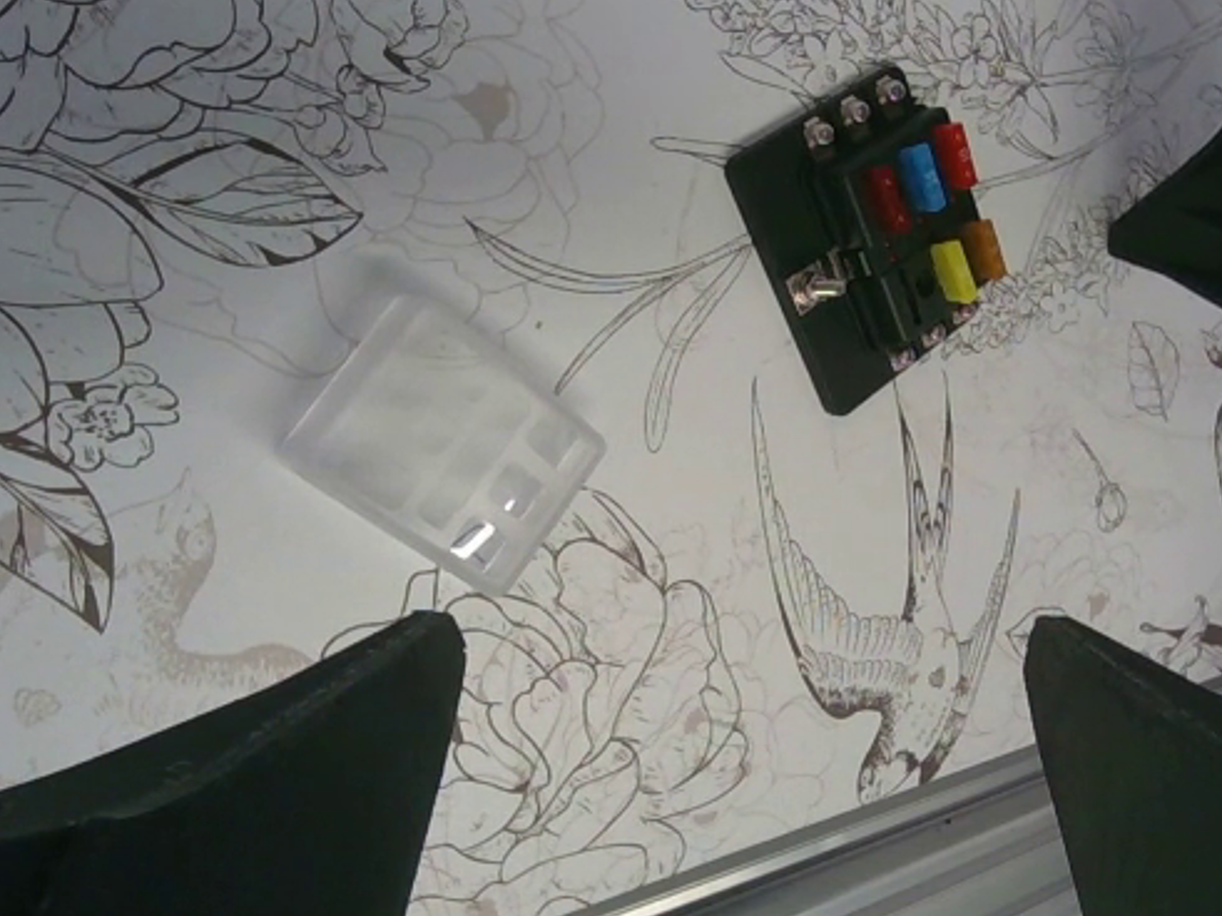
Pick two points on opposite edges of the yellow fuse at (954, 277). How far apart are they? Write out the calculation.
Actual size ≈ 1.9 cm
Endpoints: (942, 242), (964, 303)
Apparent size = √((964 - 942)² + (303 - 242)²) = 65 px
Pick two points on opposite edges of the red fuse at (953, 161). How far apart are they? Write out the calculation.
Actual size ≈ 1.8 cm
Endpoints: (945, 126), (961, 189)
Apparent size = √((961 - 945)² + (189 - 126)²) = 65 px
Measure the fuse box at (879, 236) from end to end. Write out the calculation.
Actual size ≈ 8.6 cm
Endpoints: (819, 100), (930, 350)
Apparent size = √((930 - 819)² + (350 - 100)²) = 274 px
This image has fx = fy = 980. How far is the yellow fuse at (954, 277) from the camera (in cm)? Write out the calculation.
Distance = focal length · actual size / apparent size = 980 · 1.9 / 65 = 28.6 cm
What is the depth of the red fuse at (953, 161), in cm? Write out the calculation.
Distance = focal length · actual size / apparent size = 980 · 1.8 / 65 = 27.1 cm
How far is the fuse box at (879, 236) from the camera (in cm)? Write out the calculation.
Distance = focal length · actual size / apparent size = 980 · 8.6 / 274 = 30.8 cm
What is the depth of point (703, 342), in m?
0.280
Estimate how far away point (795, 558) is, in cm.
31.4
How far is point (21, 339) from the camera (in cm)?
19.1
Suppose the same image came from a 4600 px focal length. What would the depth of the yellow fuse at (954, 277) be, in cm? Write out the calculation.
Distance = focal length · actual size / apparent size = 4600 · 1.9 / 65 = 134.5 cm
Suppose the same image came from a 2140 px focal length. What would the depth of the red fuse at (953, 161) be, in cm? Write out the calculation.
Distance = focal length · actual size / apparent size = 2140 · 1.8 / 65 = 59.3 cm
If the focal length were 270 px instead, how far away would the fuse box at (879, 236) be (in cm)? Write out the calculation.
Distance = focal length · actual size / apparent size = 270 · 8.6 / 274 = 8.5 cm
